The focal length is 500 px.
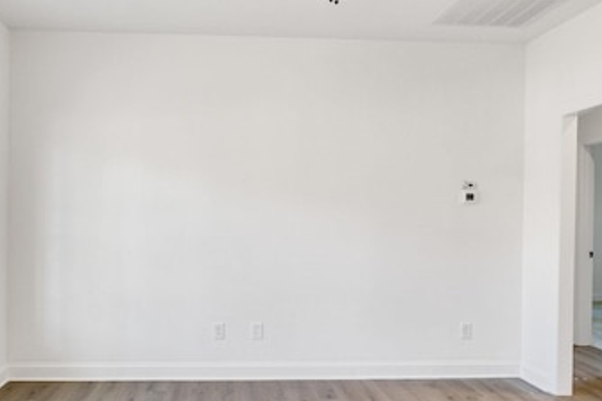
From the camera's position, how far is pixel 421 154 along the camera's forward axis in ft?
14.1

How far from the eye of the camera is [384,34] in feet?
13.6

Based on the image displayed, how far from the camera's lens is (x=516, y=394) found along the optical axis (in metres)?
3.91

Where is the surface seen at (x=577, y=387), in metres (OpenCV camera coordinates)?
(2.13, 1.47, 4.14)

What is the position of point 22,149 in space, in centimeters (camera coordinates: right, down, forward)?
(-223, -41, 380)

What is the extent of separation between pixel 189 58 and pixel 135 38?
45cm

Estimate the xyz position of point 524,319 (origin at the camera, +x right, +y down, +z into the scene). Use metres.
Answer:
(1.82, 0.99, 4.36)

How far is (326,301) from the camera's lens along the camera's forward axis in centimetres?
412

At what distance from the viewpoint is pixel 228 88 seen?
13.3 ft

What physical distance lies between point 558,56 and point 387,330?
8.11ft

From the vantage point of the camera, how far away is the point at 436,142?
4337 mm

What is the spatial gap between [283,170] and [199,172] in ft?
2.25

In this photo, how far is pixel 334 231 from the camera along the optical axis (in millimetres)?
4159

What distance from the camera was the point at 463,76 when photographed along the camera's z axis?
4.39 meters

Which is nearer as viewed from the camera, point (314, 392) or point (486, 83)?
point (314, 392)

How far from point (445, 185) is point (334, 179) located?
0.93 metres

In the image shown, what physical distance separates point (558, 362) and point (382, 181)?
187cm

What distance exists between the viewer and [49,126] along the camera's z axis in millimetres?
3837

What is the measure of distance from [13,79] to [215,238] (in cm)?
206
